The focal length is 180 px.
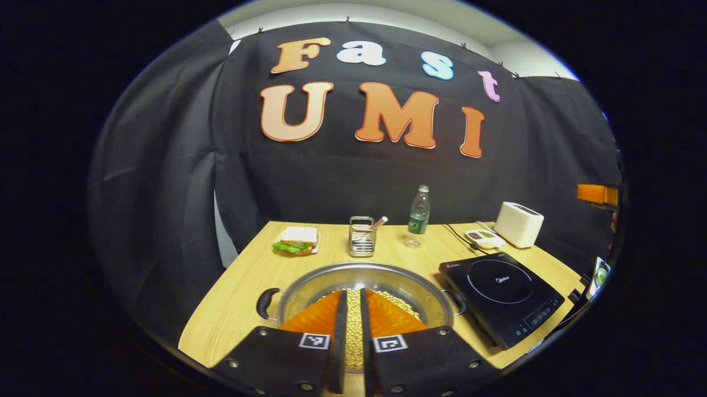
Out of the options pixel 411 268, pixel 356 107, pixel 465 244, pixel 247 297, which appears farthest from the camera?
pixel 356 107

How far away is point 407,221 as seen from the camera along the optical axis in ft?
2.68

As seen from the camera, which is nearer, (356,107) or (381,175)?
(356,107)

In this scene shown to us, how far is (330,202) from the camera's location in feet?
2.52

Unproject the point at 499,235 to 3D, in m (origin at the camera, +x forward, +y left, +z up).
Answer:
(0.581, -0.649, -0.181)

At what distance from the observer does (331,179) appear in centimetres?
73.5

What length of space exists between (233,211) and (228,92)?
65.8cm

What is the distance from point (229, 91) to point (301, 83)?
0.38 m

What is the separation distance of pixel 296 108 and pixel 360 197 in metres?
0.51

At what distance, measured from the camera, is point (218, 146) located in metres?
0.59

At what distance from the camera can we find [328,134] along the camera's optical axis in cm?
66.5

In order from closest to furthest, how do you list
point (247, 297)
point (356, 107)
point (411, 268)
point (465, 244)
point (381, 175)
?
point (247, 297) → point (411, 268) → point (465, 244) → point (356, 107) → point (381, 175)

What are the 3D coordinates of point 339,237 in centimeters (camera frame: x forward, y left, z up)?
(58.8, 4.9, -15.2)

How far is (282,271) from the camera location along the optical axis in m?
0.37

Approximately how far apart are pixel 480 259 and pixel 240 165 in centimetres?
98.8

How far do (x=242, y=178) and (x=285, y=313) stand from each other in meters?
0.72

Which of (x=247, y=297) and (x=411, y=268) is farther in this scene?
(x=411, y=268)

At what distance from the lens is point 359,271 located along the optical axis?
31.7 cm

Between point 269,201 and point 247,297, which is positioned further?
point 269,201

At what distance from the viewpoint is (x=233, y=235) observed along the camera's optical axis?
67.8 cm

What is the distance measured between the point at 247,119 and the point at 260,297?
0.76 meters

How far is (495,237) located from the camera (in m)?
0.53

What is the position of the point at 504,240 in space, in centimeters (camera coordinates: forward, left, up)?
(50.2, -60.2, -18.8)
